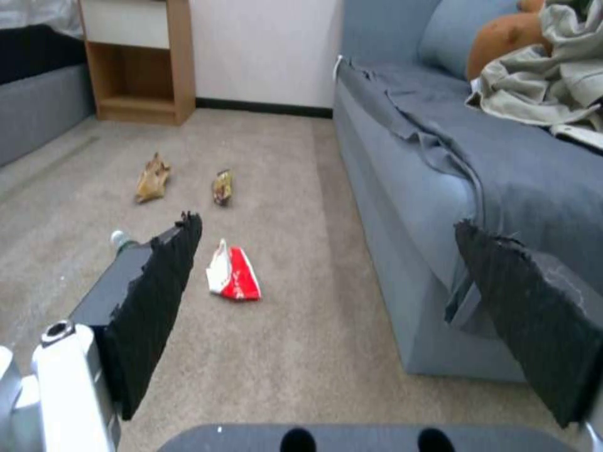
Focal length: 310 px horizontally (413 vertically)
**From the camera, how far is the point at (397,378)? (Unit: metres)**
about 0.57 m

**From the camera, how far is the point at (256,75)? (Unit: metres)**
about 1.78 m

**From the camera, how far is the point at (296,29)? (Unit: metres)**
about 1.69 m

